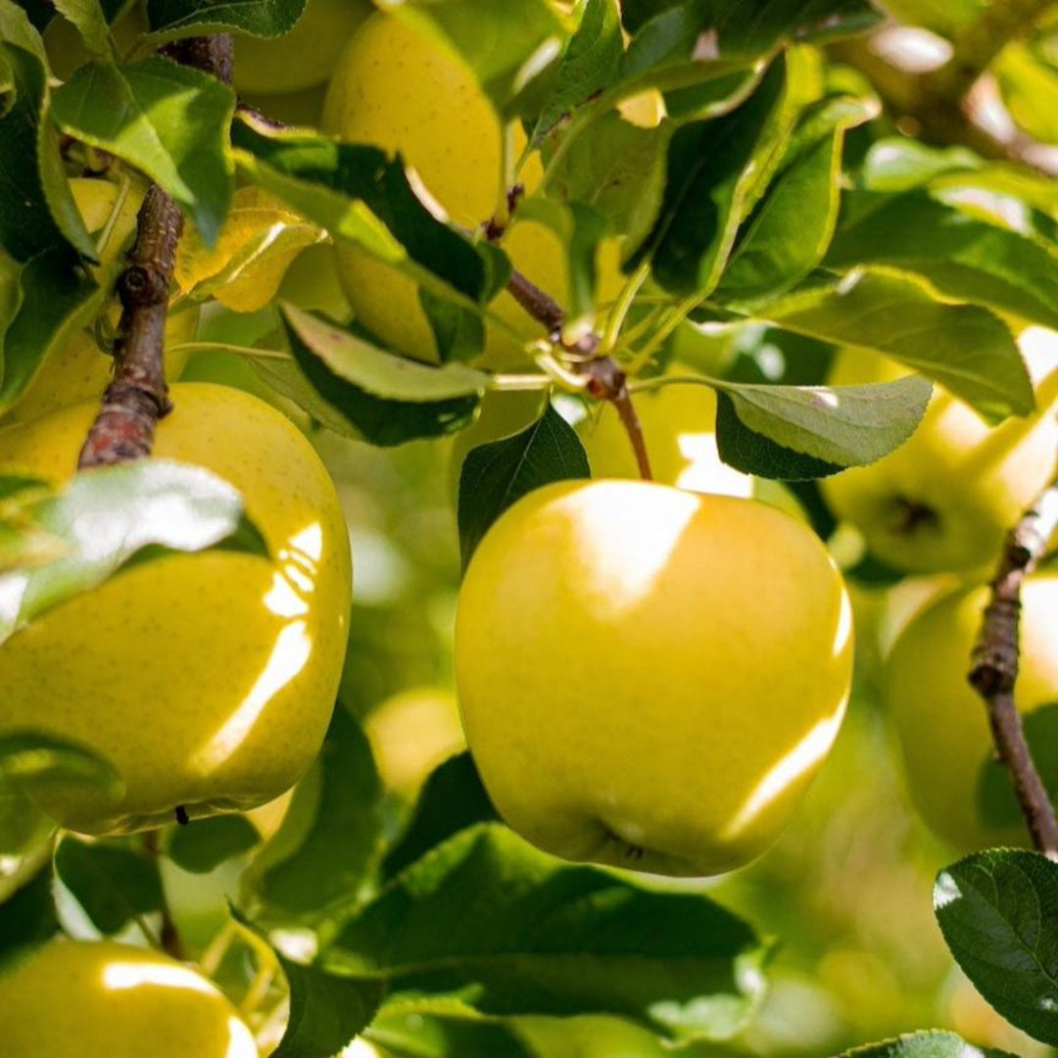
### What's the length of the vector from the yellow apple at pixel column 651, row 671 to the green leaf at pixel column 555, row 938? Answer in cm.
Roughly 15.0 cm

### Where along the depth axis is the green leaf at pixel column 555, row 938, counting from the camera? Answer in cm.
Roughly 56.0 cm

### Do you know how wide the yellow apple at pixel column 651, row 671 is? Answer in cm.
Roughly 7.4 cm

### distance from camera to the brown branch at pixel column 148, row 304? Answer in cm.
Roughly 45.1 cm

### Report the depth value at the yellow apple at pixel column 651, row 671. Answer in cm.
Roughly 42.7 cm

